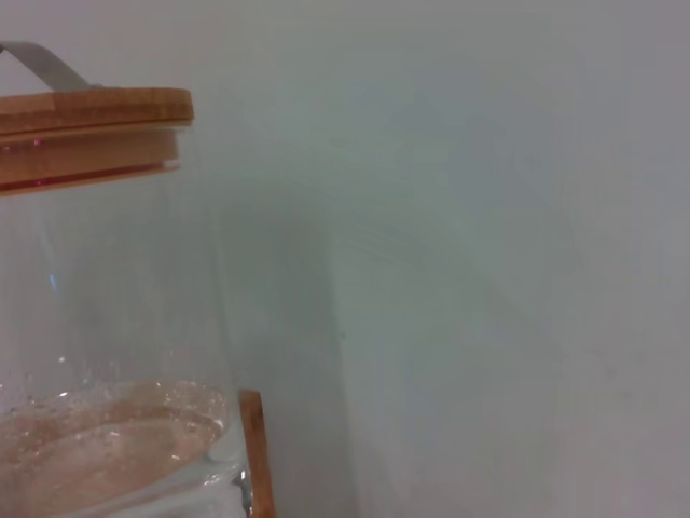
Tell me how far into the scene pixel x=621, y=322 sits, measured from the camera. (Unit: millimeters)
350 mm.
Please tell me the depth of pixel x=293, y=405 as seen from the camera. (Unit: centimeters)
43.5 cm.
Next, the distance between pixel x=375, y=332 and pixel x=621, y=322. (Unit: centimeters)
13.9 cm.
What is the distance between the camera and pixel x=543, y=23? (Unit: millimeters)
338 mm.
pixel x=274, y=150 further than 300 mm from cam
Yep.
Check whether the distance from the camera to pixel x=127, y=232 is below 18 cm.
Nope.
